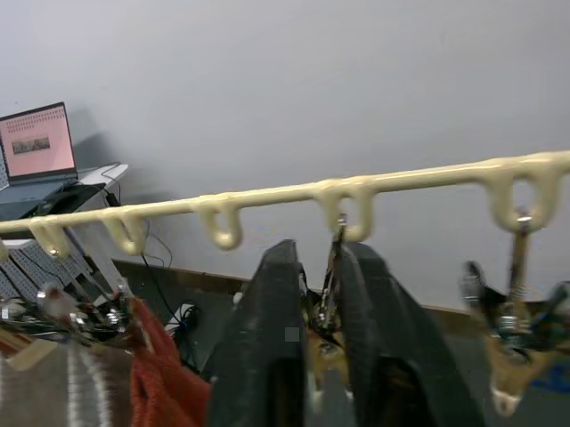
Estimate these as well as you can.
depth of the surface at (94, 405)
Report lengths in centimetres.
The camera is separated from the surface at (94, 405) by 13.7 centimetres.
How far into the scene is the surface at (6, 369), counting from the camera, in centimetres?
The surface at (6, 369) lies at roughly 15.0 centimetres from the camera.
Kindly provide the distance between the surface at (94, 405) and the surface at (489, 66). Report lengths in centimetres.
A straight line from the surface at (94, 405) to the surface at (489, 66) would be 73.8 centimetres long.
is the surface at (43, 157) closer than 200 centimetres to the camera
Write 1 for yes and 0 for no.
1
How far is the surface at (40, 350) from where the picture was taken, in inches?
The camera is separated from the surface at (40, 350) by 5.7 inches.
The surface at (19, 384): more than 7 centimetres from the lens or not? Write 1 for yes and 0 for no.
1
